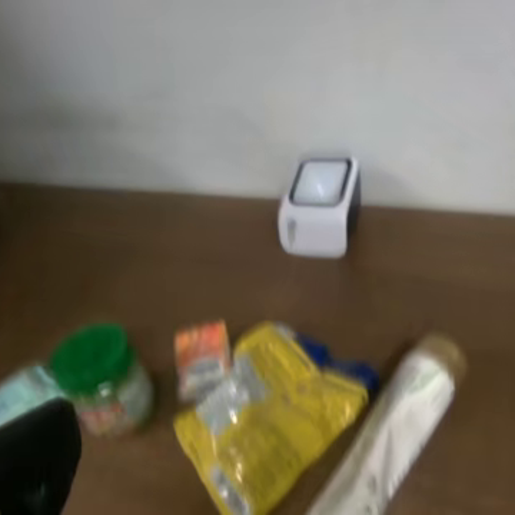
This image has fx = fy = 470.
* **the yellow packet at (x=276, y=412) forward distance from tips along the gripper's axis:** 21.7 cm
* **closest to claw, the white tube at (x=406, y=412) or the green lid at (x=92, y=358):** the white tube
* **the yellow packet at (x=276, y=412) L-R distance from jaws:** left: 2.5 cm
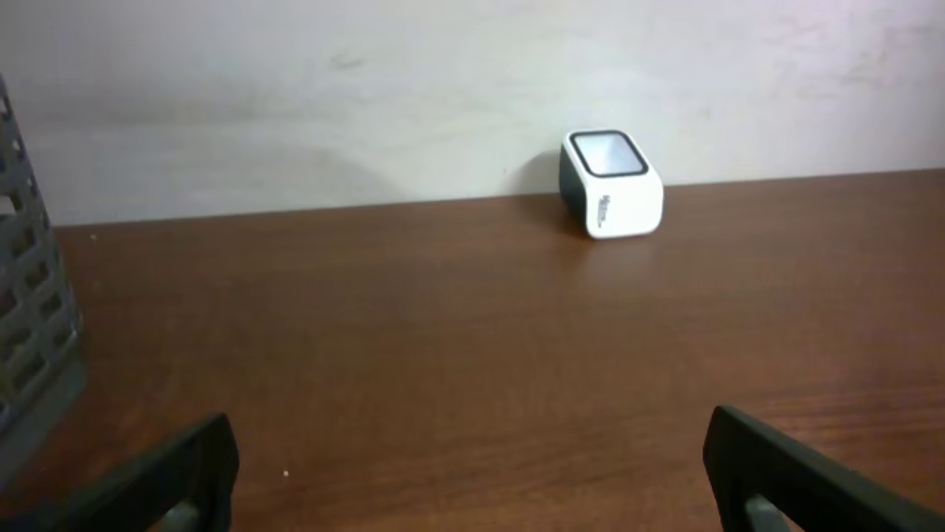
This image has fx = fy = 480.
* **the grey slotted basket at (x=40, y=318) forward distance from tips along the gripper's axis:** 18.1 cm
* **the grey slotted basket at (x=40, y=318) L-R distance from jaws:** left: 27.1 cm
